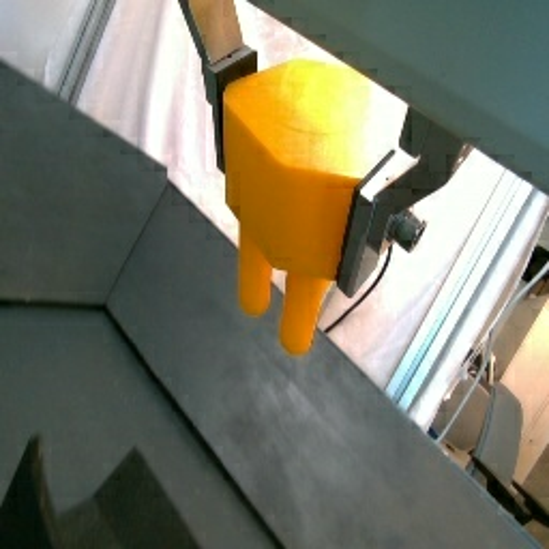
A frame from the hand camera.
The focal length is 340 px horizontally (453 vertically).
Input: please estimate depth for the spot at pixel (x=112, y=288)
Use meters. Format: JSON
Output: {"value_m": 0.487}
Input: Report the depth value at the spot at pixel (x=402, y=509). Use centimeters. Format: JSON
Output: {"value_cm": 38.2}
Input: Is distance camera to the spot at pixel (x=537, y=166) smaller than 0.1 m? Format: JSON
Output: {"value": true}
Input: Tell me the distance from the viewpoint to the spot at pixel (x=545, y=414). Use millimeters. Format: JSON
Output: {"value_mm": 3172}
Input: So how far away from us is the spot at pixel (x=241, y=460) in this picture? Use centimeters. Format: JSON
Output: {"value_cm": 38.8}
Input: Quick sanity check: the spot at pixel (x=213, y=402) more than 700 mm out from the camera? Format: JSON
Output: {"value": false}
